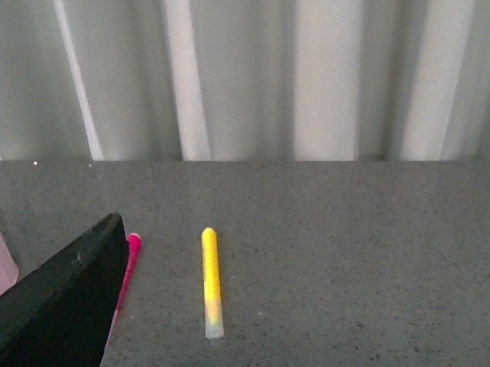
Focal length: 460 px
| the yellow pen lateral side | left |
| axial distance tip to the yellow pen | 234 mm |
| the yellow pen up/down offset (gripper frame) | down: 286 mm |
